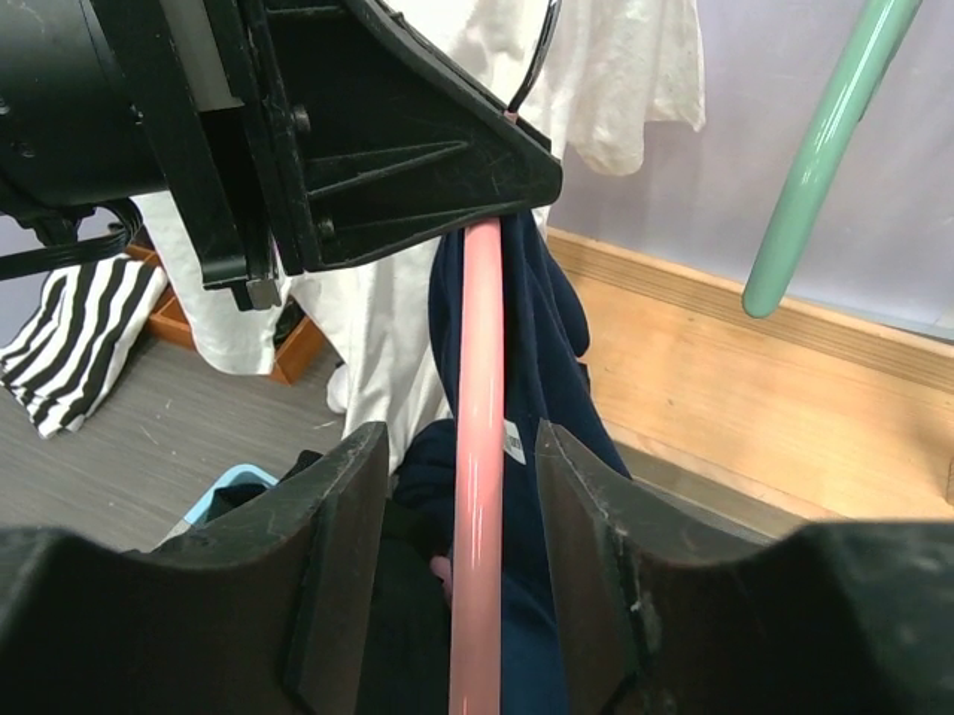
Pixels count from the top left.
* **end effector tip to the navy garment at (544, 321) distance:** 77 mm
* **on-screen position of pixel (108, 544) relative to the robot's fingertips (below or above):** below
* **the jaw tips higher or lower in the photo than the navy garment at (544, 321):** lower
